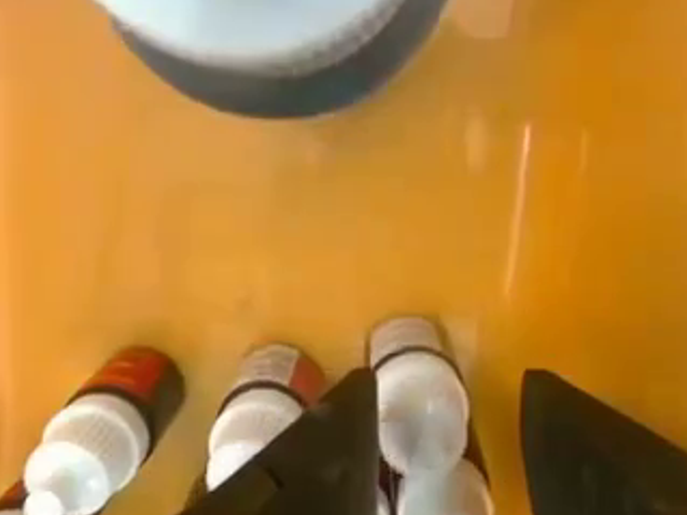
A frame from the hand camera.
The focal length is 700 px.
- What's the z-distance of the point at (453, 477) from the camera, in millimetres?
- 116 millimetres from the camera.
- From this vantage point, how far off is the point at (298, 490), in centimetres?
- About 6.6 centimetres.
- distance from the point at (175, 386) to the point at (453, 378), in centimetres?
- Looks like 6.3 centimetres.
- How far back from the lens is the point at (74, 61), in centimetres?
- It's 14.1 centimetres away.
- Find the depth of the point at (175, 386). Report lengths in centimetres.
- 14.9 centimetres, roughly.
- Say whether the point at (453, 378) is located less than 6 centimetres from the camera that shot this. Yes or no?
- No
